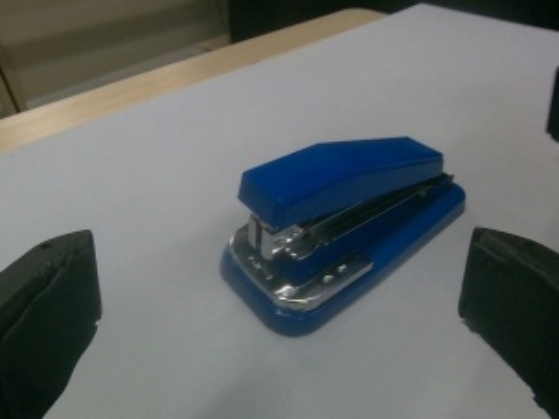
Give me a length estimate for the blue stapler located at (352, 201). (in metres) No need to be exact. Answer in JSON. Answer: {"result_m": 0.11}
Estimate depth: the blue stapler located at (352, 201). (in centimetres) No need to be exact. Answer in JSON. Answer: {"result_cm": 16}
